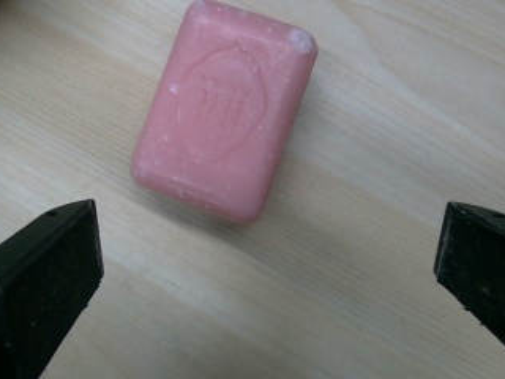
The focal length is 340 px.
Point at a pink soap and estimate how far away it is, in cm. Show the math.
Pixel: (224, 106)
Edges: (157, 85), (288, 133)
Size in pixels = √((288 − 157)² + (133 − 85)²) = 140 px
Physical size ≈ 5.1 cm
Distance = focal length × physical size ÷ size in pixels = 340 × 5.1 ÷ 140 = 12.4 cm
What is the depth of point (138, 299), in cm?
15.3
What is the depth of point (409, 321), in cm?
14.4
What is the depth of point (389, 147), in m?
0.148
